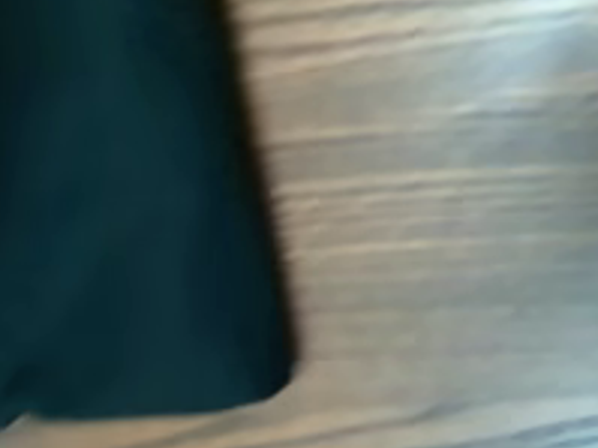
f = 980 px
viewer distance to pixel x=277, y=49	30.1cm
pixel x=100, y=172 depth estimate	31.6cm
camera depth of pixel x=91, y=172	31.8cm
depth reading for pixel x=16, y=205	33.4cm
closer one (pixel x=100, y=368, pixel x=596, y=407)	pixel x=596, y=407
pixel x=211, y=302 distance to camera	32.0cm
